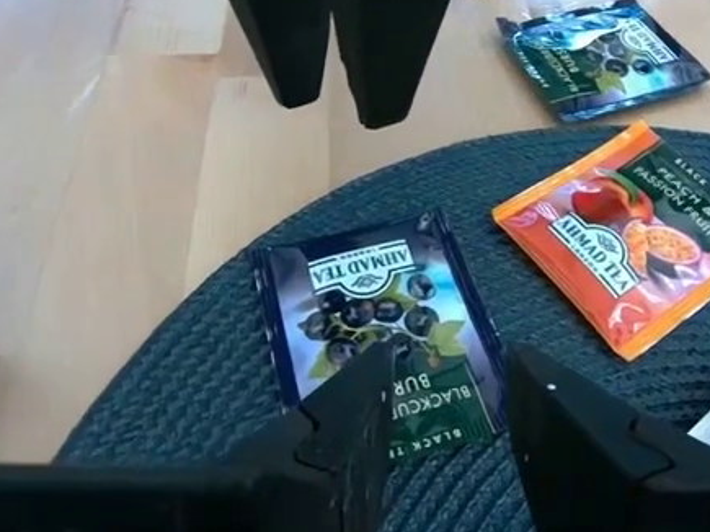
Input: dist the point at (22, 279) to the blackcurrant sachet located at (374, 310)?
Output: 4.5 inches
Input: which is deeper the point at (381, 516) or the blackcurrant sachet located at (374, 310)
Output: the blackcurrant sachet located at (374, 310)
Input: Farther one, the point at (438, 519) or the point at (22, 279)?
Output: the point at (22, 279)
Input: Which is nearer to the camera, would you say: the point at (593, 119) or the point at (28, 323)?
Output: the point at (28, 323)
